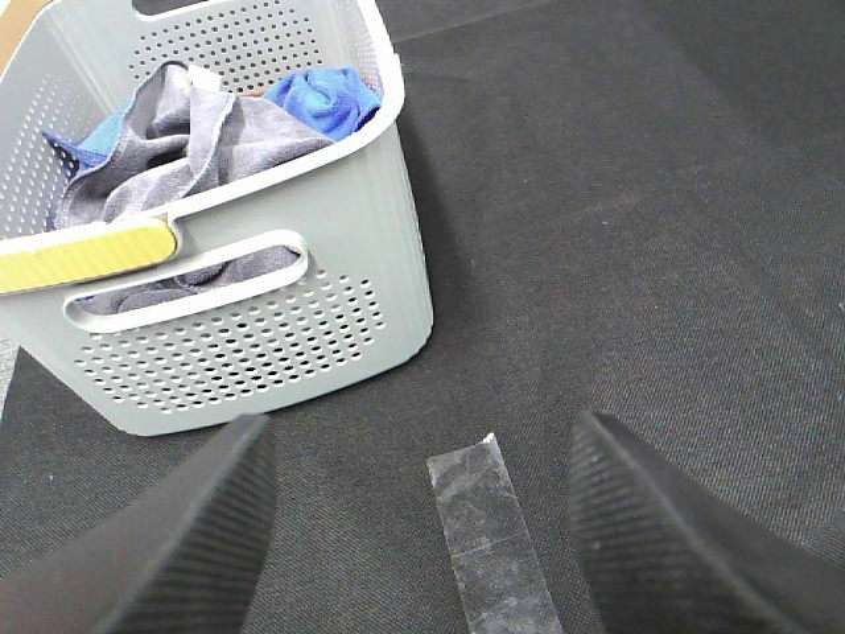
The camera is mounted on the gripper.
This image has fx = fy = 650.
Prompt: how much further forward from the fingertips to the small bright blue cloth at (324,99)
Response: 0.430 metres

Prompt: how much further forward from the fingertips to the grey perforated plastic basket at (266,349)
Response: 0.252 metres

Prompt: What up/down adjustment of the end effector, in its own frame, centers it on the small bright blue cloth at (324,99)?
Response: 0.029 metres up

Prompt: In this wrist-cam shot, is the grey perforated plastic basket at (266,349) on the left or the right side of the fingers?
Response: left

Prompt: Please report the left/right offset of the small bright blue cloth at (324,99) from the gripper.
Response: 0.069 metres to the left

